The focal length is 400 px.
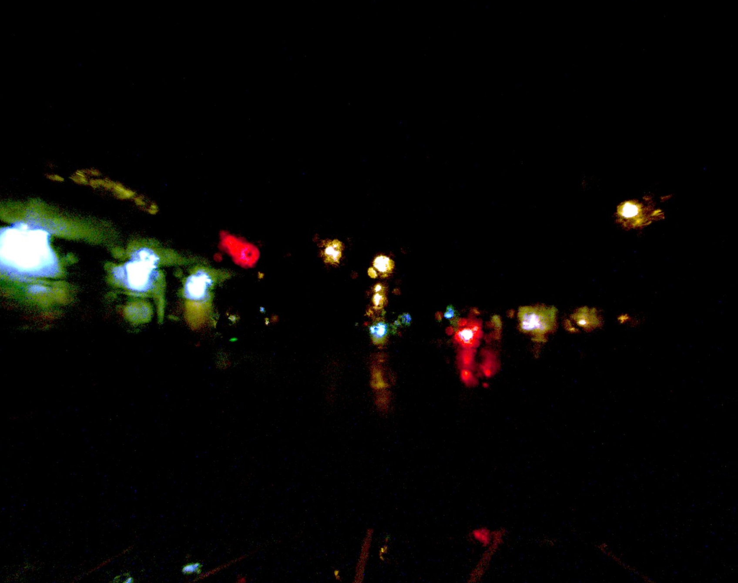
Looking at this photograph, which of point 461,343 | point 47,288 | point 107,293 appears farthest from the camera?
point 461,343

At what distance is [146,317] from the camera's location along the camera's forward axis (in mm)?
12535

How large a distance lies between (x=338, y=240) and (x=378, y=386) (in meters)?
37.7

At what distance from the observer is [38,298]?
8.56 metres

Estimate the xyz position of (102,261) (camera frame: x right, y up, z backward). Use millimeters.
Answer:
(-7025, 775, -10640)

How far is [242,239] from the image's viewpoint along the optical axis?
38571 millimetres

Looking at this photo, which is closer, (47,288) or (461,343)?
(47,288)

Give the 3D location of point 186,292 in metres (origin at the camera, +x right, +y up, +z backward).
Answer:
(-6.94, -0.05, -15.22)

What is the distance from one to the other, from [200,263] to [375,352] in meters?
11.4

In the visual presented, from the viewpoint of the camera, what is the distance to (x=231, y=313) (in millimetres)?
53471

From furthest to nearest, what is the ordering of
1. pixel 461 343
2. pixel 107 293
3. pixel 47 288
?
pixel 461 343 → pixel 107 293 → pixel 47 288

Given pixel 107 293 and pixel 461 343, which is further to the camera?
pixel 461 343

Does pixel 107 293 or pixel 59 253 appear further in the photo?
pixel 107 293

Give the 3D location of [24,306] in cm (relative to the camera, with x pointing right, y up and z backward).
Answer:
(-707, -31, -820)

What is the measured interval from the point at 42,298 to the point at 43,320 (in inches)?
19.3

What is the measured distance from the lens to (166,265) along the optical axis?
41.9 feet

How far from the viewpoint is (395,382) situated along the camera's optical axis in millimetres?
10921

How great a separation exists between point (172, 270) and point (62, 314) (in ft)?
15.2

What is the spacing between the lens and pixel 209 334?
17168mm

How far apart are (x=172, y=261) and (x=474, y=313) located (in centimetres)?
3020

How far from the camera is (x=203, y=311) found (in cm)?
1663

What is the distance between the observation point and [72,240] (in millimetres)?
8930

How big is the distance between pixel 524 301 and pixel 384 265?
2121 cm
